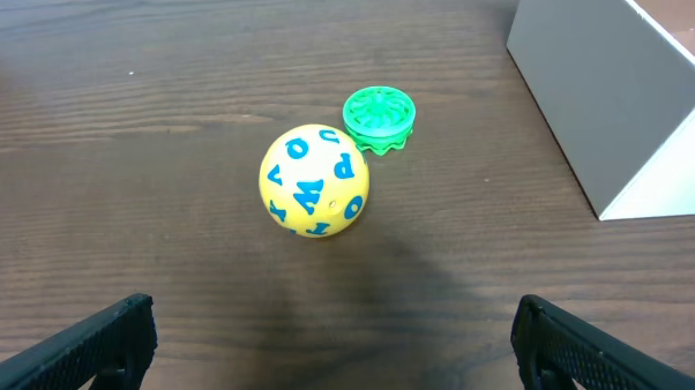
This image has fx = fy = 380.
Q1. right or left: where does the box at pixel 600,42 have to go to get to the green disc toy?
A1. Left

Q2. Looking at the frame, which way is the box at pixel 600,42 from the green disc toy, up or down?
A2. Up

